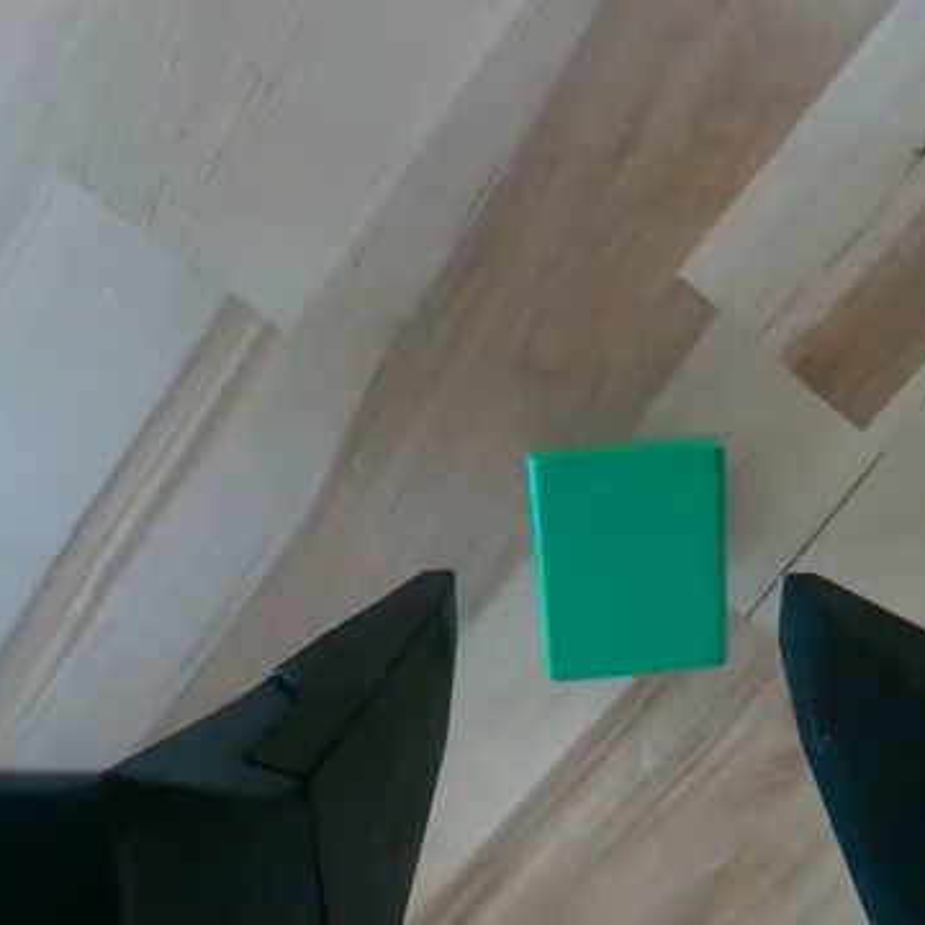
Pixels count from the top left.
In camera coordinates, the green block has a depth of 0.131 meters.
